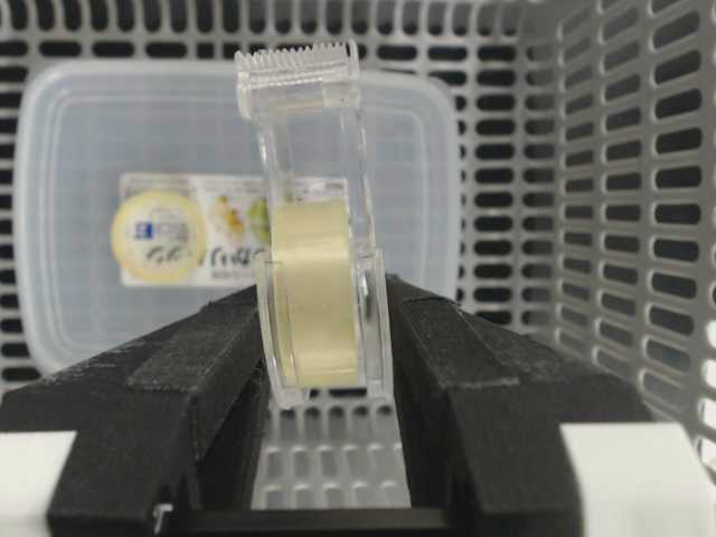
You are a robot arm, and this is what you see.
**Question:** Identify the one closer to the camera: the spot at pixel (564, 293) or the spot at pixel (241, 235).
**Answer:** the spot at pixel (241, 235)

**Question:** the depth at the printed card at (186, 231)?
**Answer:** about 0.338 m

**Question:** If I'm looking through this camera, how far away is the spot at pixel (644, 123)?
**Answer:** about 0.338 m

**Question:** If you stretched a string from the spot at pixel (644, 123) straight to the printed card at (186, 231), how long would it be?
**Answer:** about 0.224 m

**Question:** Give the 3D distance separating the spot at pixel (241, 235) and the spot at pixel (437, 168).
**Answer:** about 0.102 m

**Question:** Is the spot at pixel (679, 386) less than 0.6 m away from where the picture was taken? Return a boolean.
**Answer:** true

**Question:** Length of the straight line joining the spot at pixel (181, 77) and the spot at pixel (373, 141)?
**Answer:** about 0.096 m

